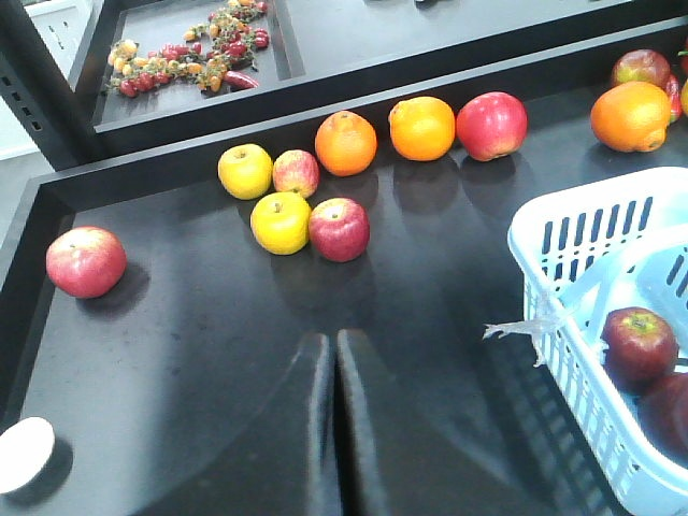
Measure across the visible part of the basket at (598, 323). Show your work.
Physical span ≈ 24.3 cm
Edges: (598, 182), (598, 461)
Apparent span = 461 - 182 = 279 px
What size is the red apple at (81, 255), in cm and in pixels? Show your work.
Physical span ≈ 8.9 cm
Edges: (61, 235), (112, 286)
Apparent span = √((112 - 61)² + (286 - 235)²) = 72 px
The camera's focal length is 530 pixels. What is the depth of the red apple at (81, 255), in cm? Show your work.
Depth = focal length × physical span / apparent span = 530 × 8.9 / 72 = 65.5 cm
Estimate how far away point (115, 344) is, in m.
0.652
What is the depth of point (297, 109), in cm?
90.3
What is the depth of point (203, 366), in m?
0.610
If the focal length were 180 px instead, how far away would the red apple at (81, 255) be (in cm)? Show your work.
Depth = focal length × physical span / apparent span = 180 × 8.9 / 72 = 22.2 cm
